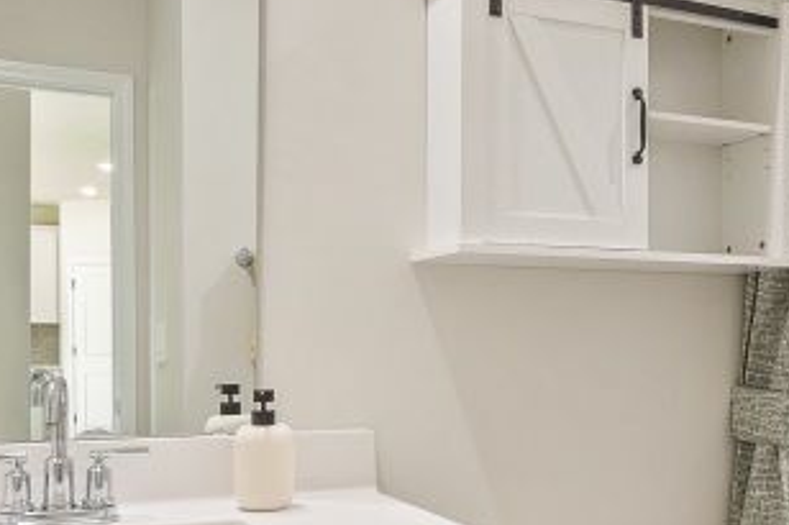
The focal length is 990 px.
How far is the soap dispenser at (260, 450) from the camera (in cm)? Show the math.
Edges: (264, 388), (264, 511)
Real span ≈ 18.5 cm
Span in the image = 511 − 388 = 123 px
Depth = focal length × real span ÷ span in the image = 990 × 18.5 ÷ 123 = 148.9 cm
